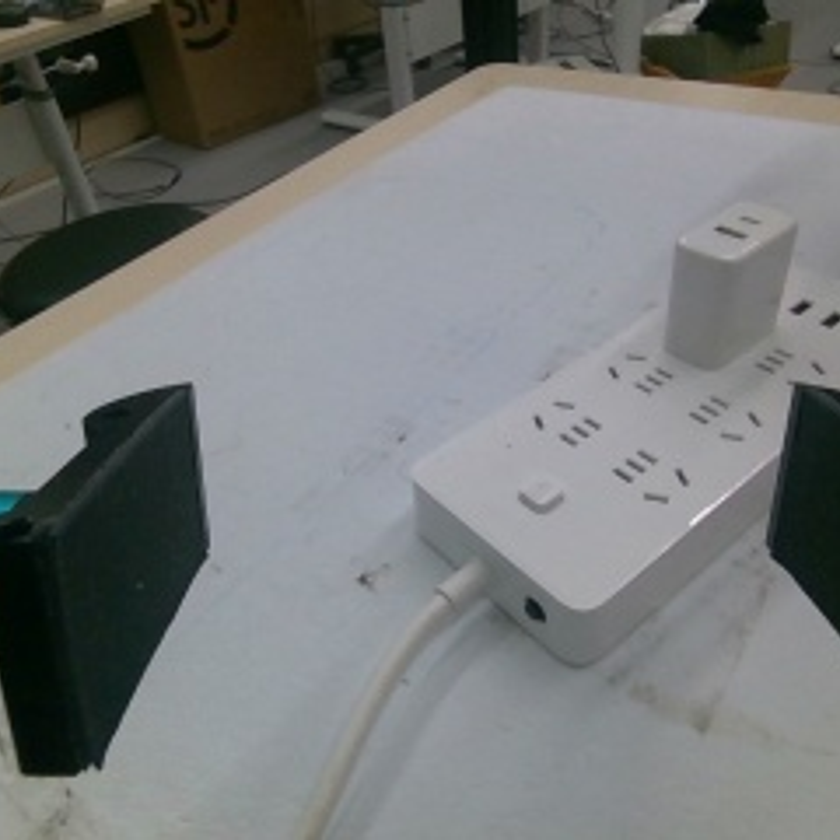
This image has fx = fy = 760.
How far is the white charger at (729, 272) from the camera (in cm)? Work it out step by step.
Actual size ≈ 6.4 cm
Edge pixels: (714, 370), (741, 205)
Size in pixels = √((741 - 714)² + (370 - 205)²) = 167 px
Depth = focal length · actual size / size in pixels = 760 · 6.4 / 167 = 29.1 cm
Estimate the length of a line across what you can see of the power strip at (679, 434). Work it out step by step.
Actual size ≈ 9.1 cm
Edge pixels: (604, 346), (753, 522)
Size in pixels = √((753 - 604)² + (522 - 346)²) = 231 px
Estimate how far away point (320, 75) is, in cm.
299.6
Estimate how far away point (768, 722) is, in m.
0.22
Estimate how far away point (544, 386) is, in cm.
30.0
